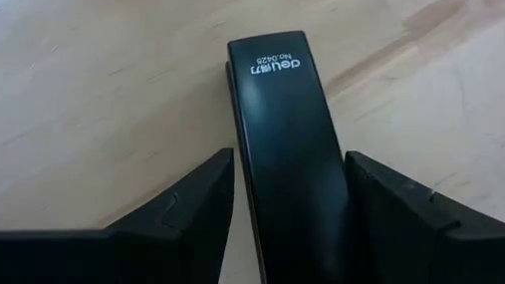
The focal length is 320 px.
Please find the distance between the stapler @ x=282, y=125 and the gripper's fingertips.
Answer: 1.6 cm
